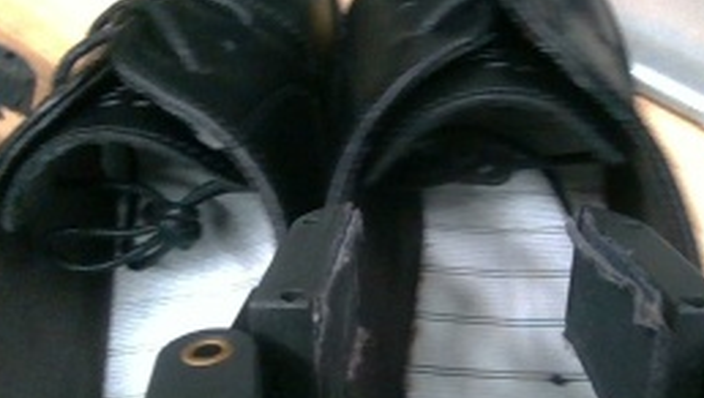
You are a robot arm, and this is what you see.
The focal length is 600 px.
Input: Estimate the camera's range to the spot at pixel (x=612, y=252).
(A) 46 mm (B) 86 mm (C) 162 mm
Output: (B) 86 mm
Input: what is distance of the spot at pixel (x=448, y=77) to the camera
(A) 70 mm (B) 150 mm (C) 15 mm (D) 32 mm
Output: (B) 150 mm
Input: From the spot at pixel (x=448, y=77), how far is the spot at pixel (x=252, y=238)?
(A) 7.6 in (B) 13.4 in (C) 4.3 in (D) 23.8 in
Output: (C) 4.3 in
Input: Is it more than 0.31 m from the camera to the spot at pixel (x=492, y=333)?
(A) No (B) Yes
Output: (A) No
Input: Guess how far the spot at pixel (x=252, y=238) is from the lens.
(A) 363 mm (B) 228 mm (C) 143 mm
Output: (B) 228 mm
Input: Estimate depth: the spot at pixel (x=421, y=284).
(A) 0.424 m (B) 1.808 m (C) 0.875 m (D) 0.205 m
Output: (D) 0.205 m
